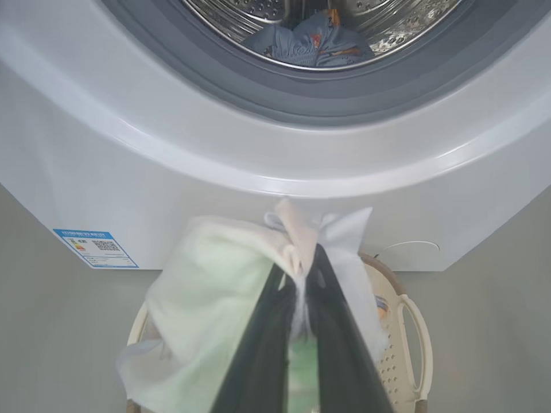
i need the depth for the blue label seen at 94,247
15 inches
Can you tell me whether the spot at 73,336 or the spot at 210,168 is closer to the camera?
the spot at 210,168
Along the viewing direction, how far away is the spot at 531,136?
9 inches
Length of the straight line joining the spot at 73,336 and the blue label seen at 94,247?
5 inches
